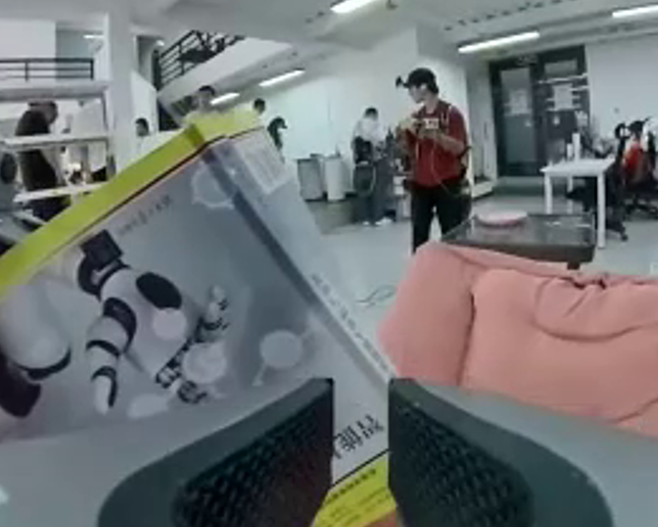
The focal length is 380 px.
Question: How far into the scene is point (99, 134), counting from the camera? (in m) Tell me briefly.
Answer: Somewhere near 3.03 m.

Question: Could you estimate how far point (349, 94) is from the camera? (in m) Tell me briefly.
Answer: Maybe 4.85 m.

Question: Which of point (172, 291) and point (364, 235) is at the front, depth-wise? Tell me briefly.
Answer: That's point (172, 291).

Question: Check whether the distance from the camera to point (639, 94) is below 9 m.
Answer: yes

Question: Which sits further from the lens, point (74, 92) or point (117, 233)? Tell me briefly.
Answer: It's point (74, 92).

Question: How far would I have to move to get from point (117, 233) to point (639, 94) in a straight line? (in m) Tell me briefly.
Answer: Looks like 6.11 m.

